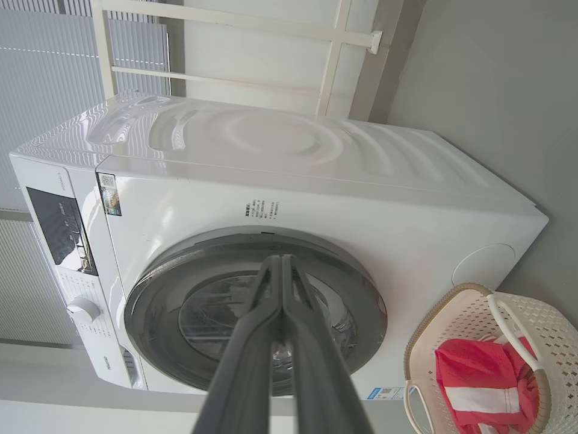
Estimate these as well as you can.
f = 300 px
Question: distance from camera to the point at x=247, y=201, in inches? Digits only.
Answer: 16.6

Question: In this picture, how far from the camera is the point at x=341, y=153, in inches? Digits only.
Answer: 20.8

Question: farther from camera: the point at x=96, y=119 or the point at x=568, y=350?
Answer: point at x=96, y=119

